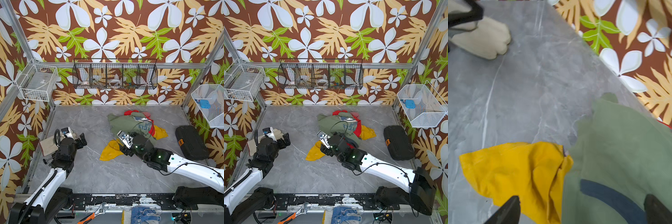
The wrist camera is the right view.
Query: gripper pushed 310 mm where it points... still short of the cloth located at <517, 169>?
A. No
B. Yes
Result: A
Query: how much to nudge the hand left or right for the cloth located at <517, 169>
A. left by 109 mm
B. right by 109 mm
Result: A
